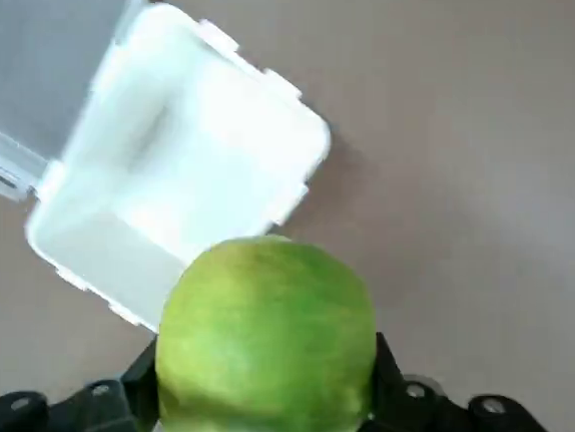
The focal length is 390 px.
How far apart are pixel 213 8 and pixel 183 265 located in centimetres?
24.6

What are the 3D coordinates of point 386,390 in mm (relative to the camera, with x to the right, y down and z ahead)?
(27, 48, 107)

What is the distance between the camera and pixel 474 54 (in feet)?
1.081

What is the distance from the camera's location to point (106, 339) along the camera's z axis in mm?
451

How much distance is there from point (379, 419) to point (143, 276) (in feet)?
1.032

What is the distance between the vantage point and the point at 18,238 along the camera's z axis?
1.385ft

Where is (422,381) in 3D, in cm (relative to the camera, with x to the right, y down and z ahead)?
(3.7, 4.5, 10.4)

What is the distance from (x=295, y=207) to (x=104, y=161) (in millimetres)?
176

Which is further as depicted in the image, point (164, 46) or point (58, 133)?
point (58, 133)

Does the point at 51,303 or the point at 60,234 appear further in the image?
the point at 51,303

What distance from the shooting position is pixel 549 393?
41.9 cm

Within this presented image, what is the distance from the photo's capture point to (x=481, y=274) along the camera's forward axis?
38.7cm

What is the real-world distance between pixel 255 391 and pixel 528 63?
35.5 cm

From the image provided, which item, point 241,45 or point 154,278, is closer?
point 241,45

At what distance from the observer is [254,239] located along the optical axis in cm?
14.3

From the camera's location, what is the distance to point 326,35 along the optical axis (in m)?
0.336

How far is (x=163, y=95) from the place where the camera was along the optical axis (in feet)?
1.135
